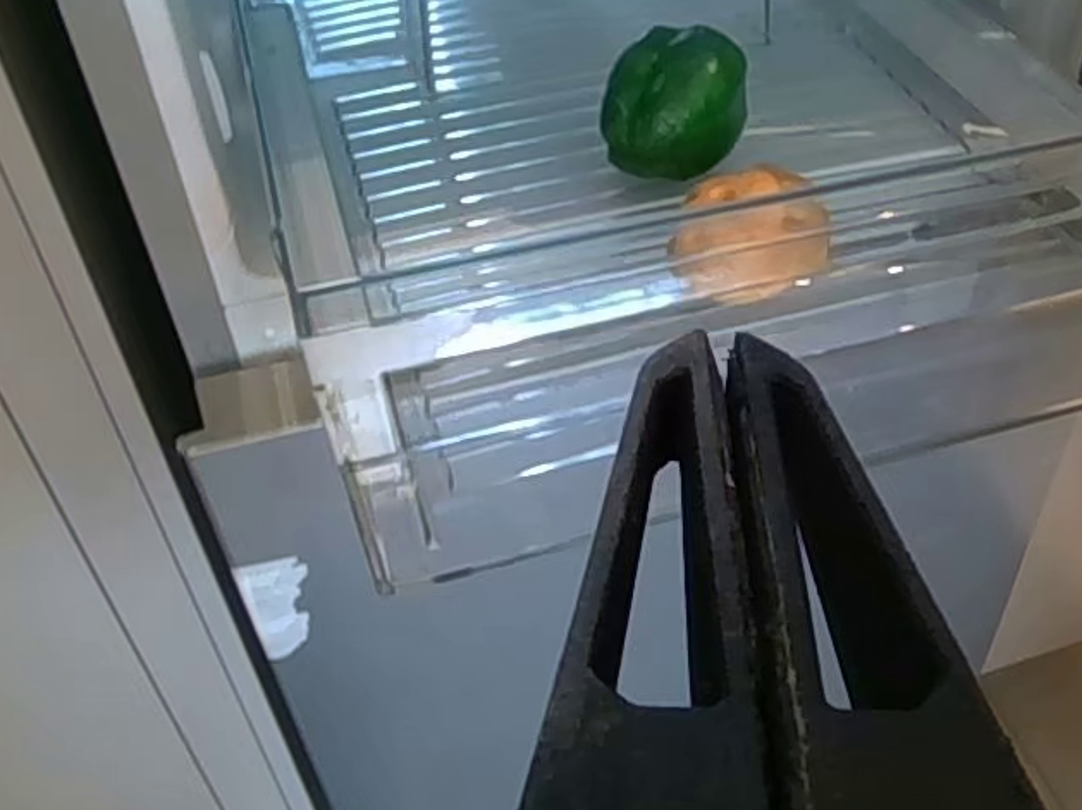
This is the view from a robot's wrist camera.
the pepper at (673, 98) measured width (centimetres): 8.0
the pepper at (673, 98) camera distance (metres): 0.606
